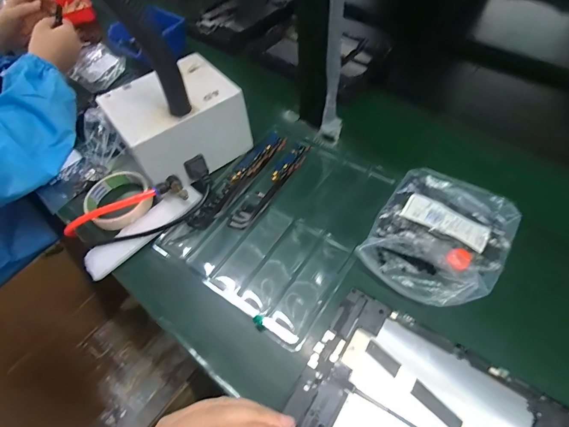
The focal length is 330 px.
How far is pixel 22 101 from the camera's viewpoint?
0.501 meters

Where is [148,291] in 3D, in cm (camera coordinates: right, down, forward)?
(-15.9, 9.1, 38.3)

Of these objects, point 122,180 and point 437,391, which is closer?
point 437,391

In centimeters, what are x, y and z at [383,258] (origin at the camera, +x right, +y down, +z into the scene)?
(11.8, 5.3, 38.8)

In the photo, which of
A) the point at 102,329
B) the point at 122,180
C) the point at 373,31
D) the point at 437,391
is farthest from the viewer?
the point at 373,31

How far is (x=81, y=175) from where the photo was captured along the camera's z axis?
493 mm

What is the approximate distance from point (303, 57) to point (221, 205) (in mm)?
229

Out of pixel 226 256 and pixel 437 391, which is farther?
pixel 226 256

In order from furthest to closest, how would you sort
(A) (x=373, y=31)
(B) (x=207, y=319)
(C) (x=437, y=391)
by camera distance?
(A) (x=373, y=31), (B) (x=207, y=319), (C) (x=437, y=391)

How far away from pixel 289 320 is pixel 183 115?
0.907 ft

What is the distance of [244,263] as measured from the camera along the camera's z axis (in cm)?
39.9

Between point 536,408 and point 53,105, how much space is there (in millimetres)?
706

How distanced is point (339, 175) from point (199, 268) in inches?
9.08

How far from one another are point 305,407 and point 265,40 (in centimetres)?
65.0

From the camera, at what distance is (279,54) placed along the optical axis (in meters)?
0.642

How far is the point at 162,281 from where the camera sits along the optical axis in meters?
0.391

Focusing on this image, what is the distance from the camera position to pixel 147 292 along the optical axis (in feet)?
1.256

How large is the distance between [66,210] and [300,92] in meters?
0.391

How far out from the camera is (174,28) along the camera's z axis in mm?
600

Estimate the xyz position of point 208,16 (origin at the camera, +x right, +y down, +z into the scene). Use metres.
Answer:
(-0.171, -0.440, 0.733)

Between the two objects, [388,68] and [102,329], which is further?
[388,68]

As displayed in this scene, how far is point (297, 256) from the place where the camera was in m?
0.395

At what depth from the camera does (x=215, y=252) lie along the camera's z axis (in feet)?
1.336
